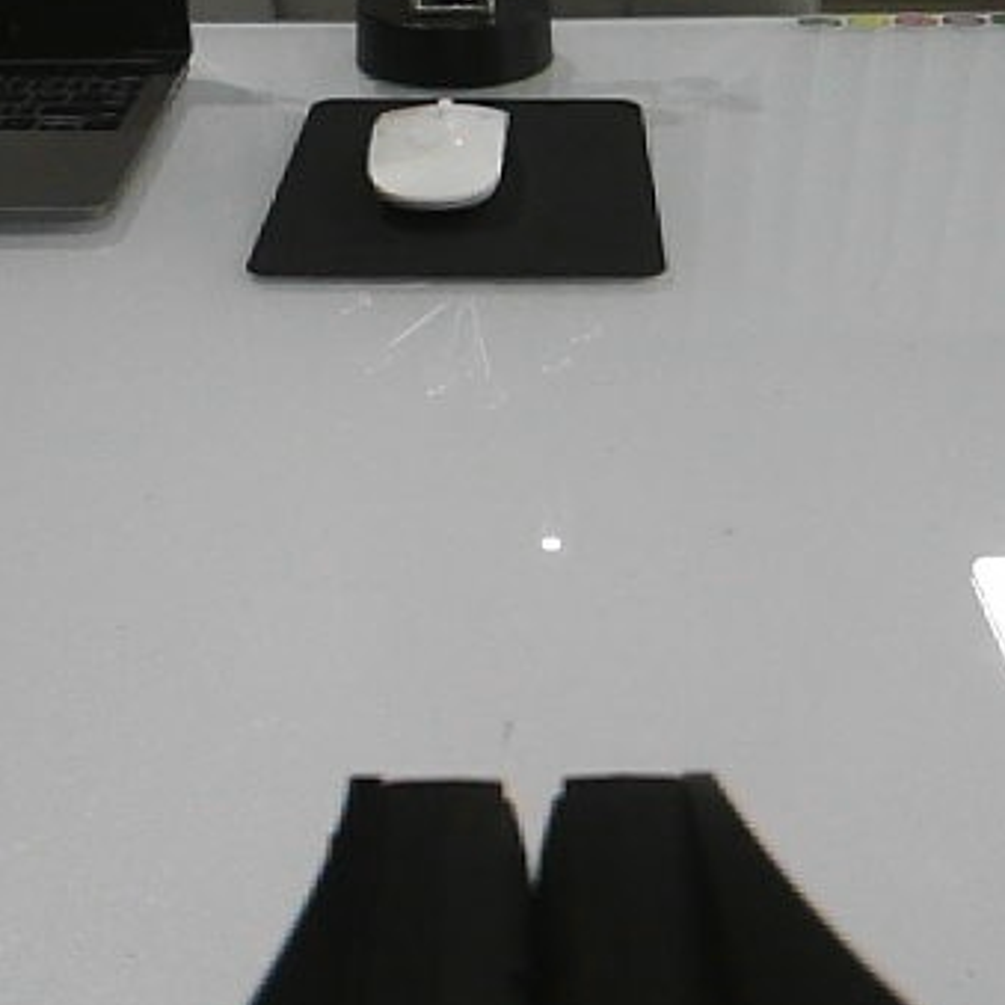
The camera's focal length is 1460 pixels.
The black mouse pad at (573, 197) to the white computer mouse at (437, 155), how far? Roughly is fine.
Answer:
6 cm
